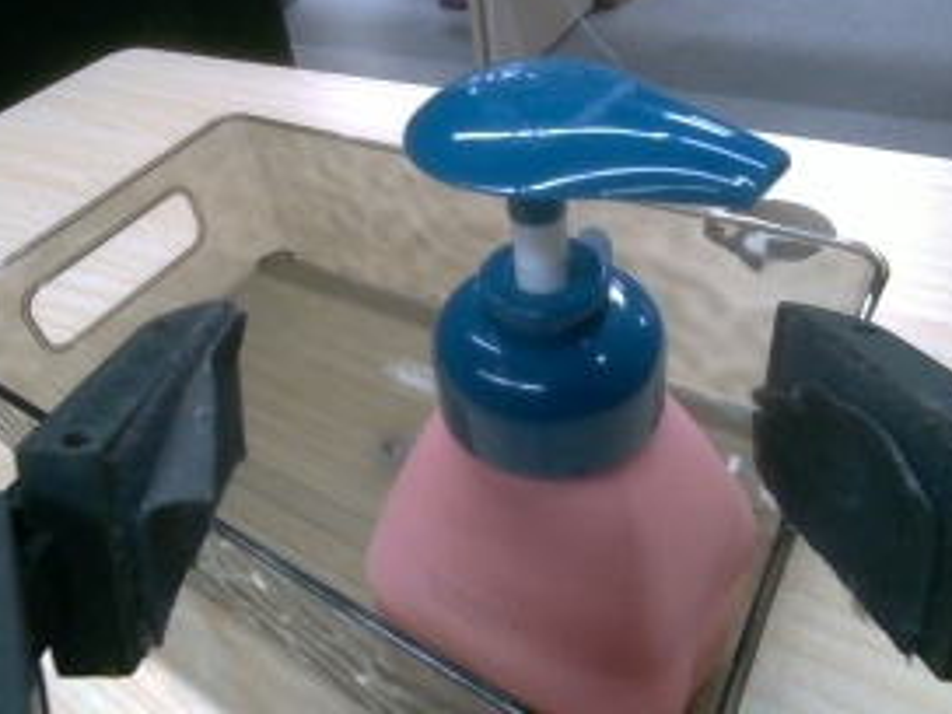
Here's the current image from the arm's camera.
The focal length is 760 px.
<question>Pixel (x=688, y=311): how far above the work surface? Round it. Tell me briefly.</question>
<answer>Relative to the work surface, the height of pixel (x=688, y=311) is 3cm.</answer>
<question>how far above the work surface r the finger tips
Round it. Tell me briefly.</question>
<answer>To bring its tips level with the work surface, the hand must descend 14cm.</answer>
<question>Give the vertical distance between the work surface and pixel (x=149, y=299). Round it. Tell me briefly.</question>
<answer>Pixel (x=149, y=299) is 3cm above the work surface.</answer>
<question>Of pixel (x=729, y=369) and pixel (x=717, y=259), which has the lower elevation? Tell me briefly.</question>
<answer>Of pixel (x=729, y=369) and pixel (x=717, y=259), pixel (x=729, y=369) is lower.</answer>
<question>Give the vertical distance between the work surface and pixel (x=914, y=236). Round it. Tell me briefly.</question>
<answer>Relative to the work surface, the height of pixel (x=914, y=236) is 0cm.</answer>
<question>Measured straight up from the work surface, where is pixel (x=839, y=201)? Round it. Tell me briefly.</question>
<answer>Relative to the work surface, the height of pixel (x=839, y=201) is 0cm.</answer>
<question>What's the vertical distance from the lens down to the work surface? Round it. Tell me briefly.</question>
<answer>The lens's height over the work surface is 22cm.</answer>
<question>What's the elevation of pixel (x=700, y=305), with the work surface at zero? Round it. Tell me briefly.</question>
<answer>Pixel (x=700, y=305) is 4cm above the work surface.</answer>
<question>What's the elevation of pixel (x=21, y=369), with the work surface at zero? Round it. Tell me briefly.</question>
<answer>Relative to the work surface, the height of pixel (x=21, y=369) is 4cm.</answer>
